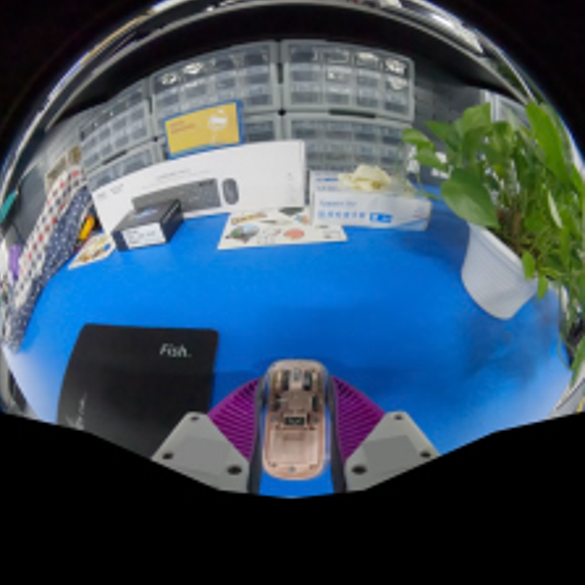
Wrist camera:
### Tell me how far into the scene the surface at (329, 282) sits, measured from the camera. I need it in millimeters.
about 294 millimeters

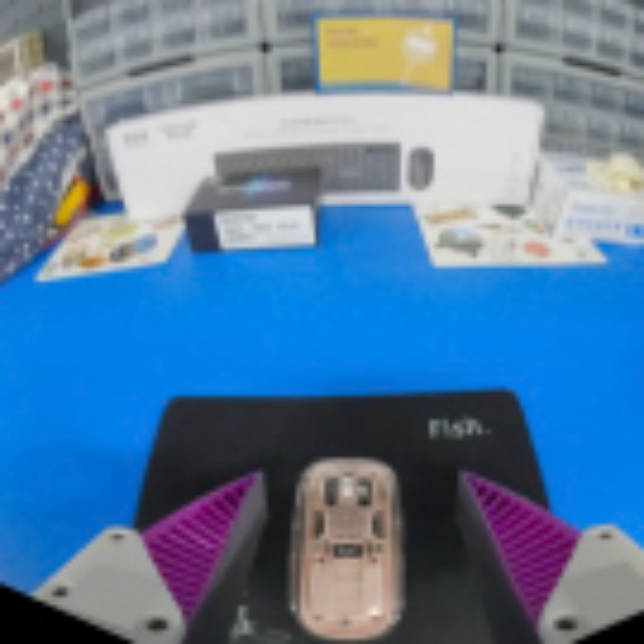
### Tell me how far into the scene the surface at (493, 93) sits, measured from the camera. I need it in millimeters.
about 443 millimeters

